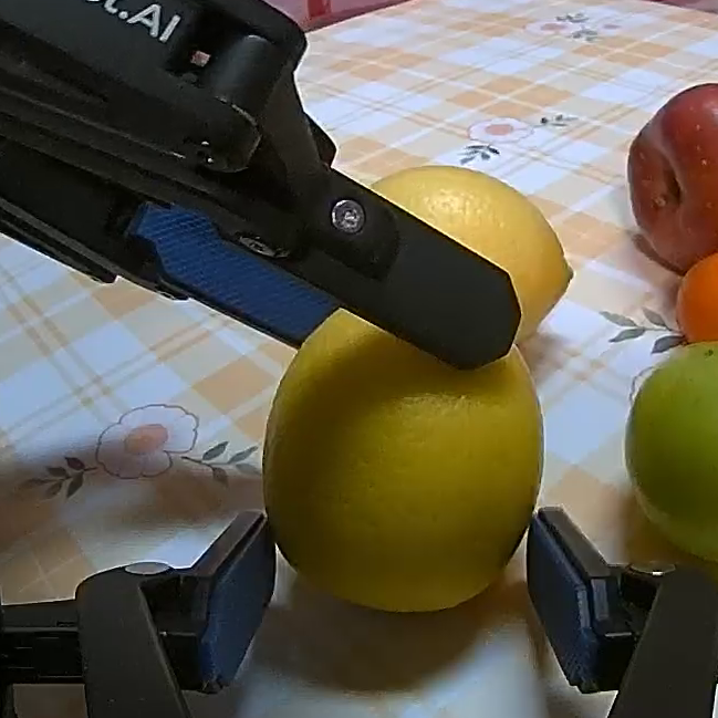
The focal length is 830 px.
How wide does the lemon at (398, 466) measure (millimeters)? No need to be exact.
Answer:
46 millimetres
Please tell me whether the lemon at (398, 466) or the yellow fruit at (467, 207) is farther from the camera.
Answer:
The yellow fruit
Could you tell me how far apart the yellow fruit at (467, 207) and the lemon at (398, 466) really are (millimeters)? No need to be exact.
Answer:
100 millimetres
